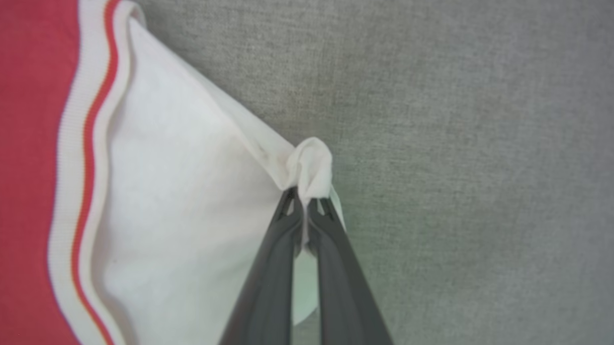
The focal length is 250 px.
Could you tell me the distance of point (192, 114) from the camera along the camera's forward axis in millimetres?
89

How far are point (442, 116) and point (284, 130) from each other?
6.9 centimetres

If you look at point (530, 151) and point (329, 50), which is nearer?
point (329, 50)

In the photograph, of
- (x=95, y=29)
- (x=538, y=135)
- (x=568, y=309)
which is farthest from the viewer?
(x=568, y=309)

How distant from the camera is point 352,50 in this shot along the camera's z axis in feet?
0.31

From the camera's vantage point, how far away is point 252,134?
92 millimetres

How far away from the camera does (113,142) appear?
3.51 inches

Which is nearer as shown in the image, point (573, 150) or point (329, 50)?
point (329, 50)

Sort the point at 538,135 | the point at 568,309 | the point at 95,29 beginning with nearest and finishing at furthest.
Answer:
the point at 95,29 < the point at 538,135 < the point at 568,309

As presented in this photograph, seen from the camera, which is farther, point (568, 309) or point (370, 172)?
point (568, 309)

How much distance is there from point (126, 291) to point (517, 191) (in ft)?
0.61

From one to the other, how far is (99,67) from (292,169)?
78 millimetres

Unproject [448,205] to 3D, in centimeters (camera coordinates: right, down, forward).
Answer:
(6.6, 1.5, 11.5)

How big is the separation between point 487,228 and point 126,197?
16.4 cm

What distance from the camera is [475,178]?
0.11 metres

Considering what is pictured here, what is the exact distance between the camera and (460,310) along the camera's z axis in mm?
129

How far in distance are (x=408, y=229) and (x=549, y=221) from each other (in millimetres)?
84

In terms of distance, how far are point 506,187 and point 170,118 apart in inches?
6.02

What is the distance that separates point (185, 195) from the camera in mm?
95

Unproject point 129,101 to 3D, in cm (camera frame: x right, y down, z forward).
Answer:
(-6.5, -2.6, 8.7)

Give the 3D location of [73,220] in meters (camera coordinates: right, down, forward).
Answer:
(-0.094, 0.019, 0.093)

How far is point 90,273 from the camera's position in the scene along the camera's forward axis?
0.319 feet

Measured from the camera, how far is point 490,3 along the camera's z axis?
0.10m
